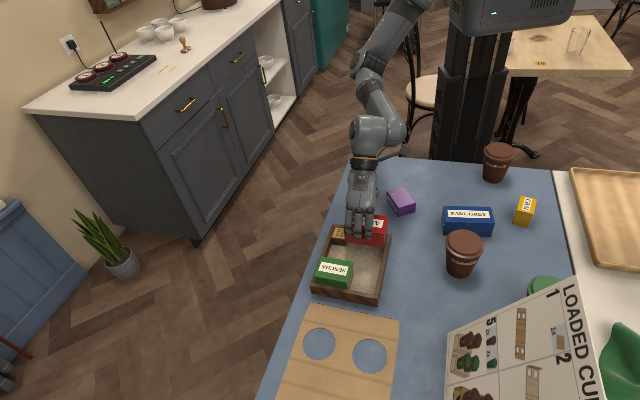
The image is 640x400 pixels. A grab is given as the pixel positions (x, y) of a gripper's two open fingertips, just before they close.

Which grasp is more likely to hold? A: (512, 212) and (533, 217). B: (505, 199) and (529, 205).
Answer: A

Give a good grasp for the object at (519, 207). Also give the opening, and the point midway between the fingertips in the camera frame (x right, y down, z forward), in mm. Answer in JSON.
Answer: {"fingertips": [[511, 209], [536, 215]], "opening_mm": 58, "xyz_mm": [534, 33, 941]}

